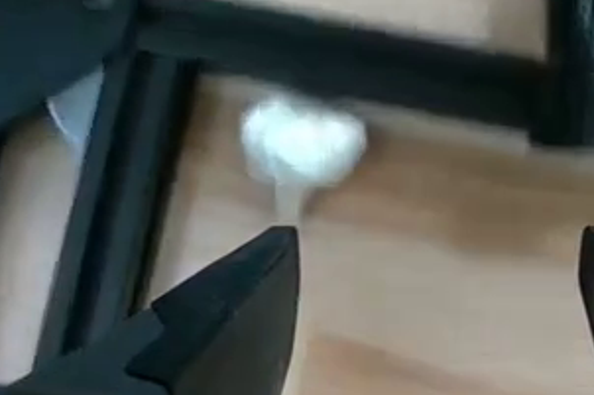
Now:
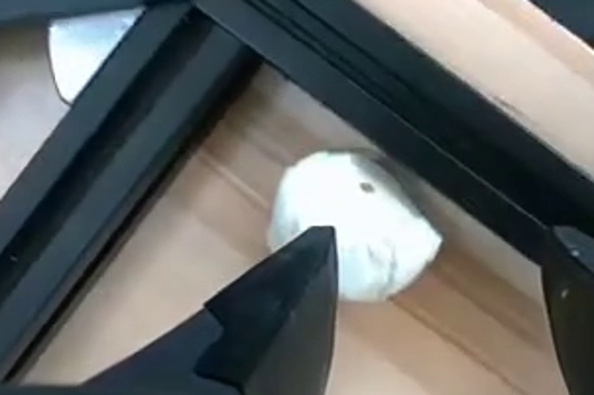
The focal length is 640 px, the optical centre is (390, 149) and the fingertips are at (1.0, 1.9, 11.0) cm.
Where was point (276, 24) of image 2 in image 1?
[197, 35]
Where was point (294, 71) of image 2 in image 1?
[220, 60]
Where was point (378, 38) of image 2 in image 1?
[267, 20]
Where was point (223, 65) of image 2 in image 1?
[171, 81]
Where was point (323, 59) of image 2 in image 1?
[236, 45]
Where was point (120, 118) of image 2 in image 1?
[121, 143]
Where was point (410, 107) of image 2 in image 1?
[309, 53]
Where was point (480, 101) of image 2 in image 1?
[354, 30]
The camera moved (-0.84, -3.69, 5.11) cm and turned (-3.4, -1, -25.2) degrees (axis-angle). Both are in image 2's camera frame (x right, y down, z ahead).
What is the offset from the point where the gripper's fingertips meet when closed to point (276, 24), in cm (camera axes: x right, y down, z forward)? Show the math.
In image 1: (197, 35)
Lens distortion: small
Corrected for the turn = (197, 35) rotated by (3.4, 1, 25.2) degrees = (282, -73)
Parallax in y = -73 - 24 = -97 px
Pixels from centre = -73 - 149 = -222 px
Depth = (focal length · move down - pixels from centre · move ahead) / parallax = (640 · (-3.69) - (-222) · 5.11) / (-97) = (-2361.6 - (-1134.42)) / (-97) = -1227.18 / (-97) = 12.7 cm
Right of the camera = (x - centre x) · depth / focal length = (276 - 390) · 12.7 / 640 = -2.3 cm
Down from the camera = (y - centre y) · depth / focal length = (24 - 149) · 12.7 / 640 = -2.5 cm
Offset = (right, down, depth) - fingertips = (-2.3, -2.5, 12.7) - (1.0, 1.9, 11.0) = (-3.3, -4.4, 1.7) cm
Between the fingers? no
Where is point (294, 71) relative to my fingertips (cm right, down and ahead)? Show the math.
In image 1: (220, 60)
Lens distortion: small
Corrected for the turn = (220, 60) rotated by (3.4, 1, 25.2) degrees = (292, -40)
Parallax in y = -40 - 71 = -111 px
Pixels from centre = -40 - 149 = -189 px
Depth = (focal length · move down - pixels from centre · move ahead) / parallax = (640 · (-3.69) - (-189) · 5.11) / (-111) = (-2361.6 - (-965.79)) / (-111) = -1395.81 / (-111) = 12.6 cm
Right of the camera = (x - centre x) · depth / focal length = (294 - 390) · 12.6 / 640 = -1.9 cm
Down from the camera = (y - centre y) · depth / focal length = (71 - 149) · 12.6 / 640 = -1.5 cm
Offset = (right, down, depth) - fingertips = (-1.9, -1.5, 12.6) - (1.0, 1.9, 11.0) = (-2.9, -3.4, 1.6) cm
Between the fingers? no
